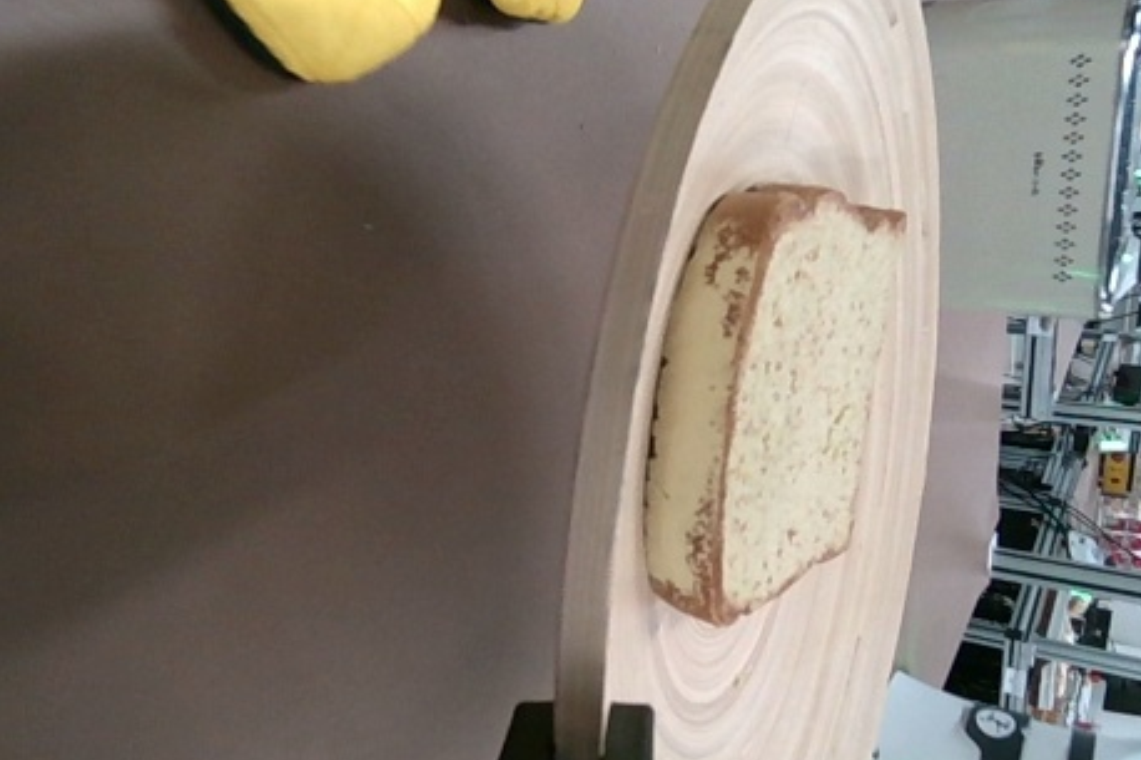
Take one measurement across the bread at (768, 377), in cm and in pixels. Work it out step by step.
Physical size ≈ 8.8 cm
Endpoints: (722, 623), (805, 188)
Size in pixels = sqrt((805 - 722)^2 + (623 - 188)^2) = 443 px
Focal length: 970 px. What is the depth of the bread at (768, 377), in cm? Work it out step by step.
Distance = focal length * physical size / size in pixels = 970 * 8.8 / 443 = 19.3 cm
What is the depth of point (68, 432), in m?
0.230
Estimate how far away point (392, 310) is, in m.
0.320
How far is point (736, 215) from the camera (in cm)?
18.3
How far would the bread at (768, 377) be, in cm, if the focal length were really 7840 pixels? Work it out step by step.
Distance = focal length * physical size / size in pixels = 7840 * 8.8 / 443 = 155.7 cm
